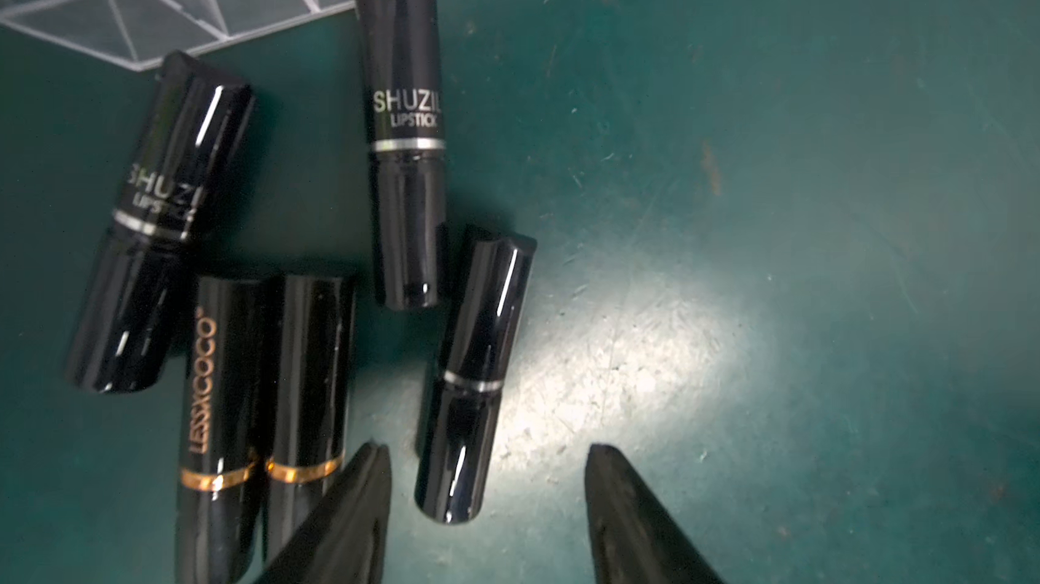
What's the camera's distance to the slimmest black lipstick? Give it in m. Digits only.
0.11
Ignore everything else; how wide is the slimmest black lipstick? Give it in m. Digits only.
0.02
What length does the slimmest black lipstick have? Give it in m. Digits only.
0.07
